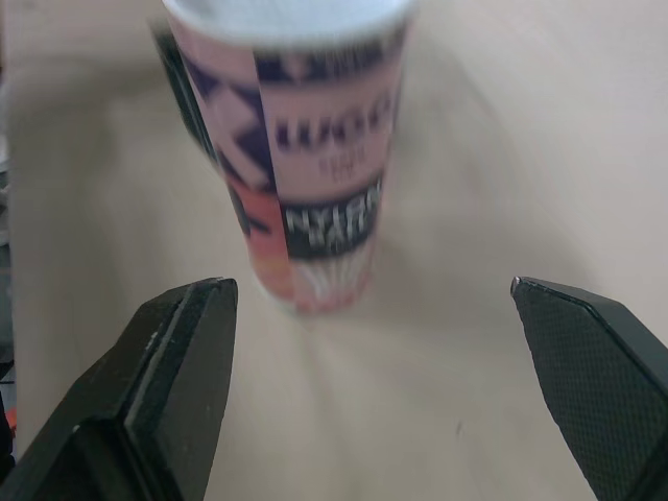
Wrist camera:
Prompt: I'm checking: pixel (x=455, y=466) further than 23cm from the camera?
Response: no

Prompt: Depth-wise, pixel (x=629, y=474) or pixel (x=382, y=91): which comes first? Tell me briefly.
Response: Pixel (x=629, y=474), by the look of it.

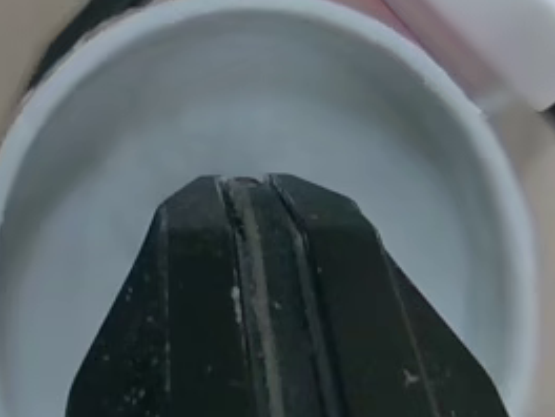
Prompt: I'm checking: pixel (x=497, y=274) further than 6cm from the camera?
Response: yes

Prompt: Depth-wise, pixel (x=15, y=363) or pixel (x=198, y=384): which comes first? Tell me briefly.
Response: Pixel (x=198, y=384), by the look of it.

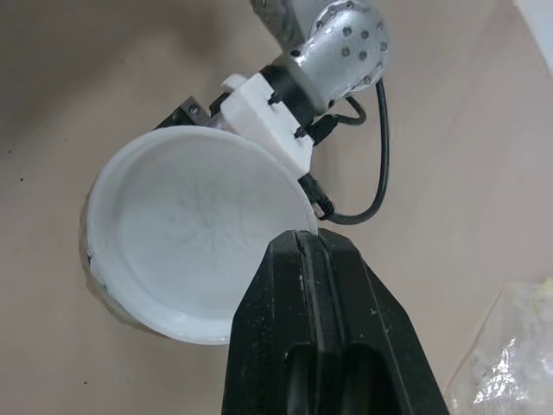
Prompt: I'm checking: pixel (x=257, y=303) further than 15cm from the camera?
Response: no

Prompt: Depth-wise, pixel (x=304, y=105) or pixel (x=146, y=239): which comes first? Tell me briefly.
Response: Pixel (x=146, y=239), by the look of it.

